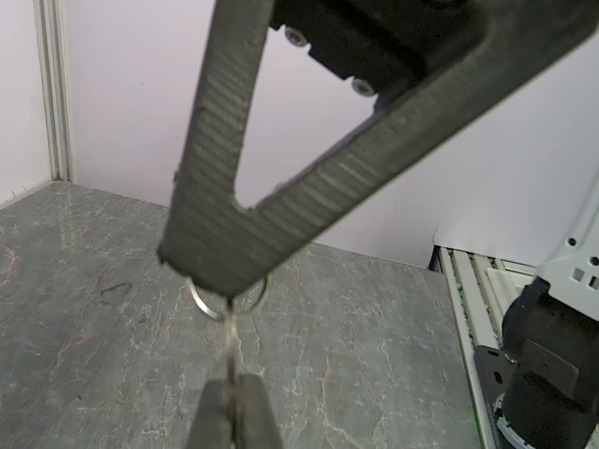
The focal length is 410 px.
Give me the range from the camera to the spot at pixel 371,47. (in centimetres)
8.9 centimetres
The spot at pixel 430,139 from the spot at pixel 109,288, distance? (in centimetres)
52.1 centimetres
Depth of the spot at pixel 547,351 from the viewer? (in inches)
14.6 inches
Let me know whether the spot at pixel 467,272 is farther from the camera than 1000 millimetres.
nope
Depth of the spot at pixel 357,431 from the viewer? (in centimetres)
41.6 centimetres
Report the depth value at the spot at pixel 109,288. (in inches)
20.0 inches
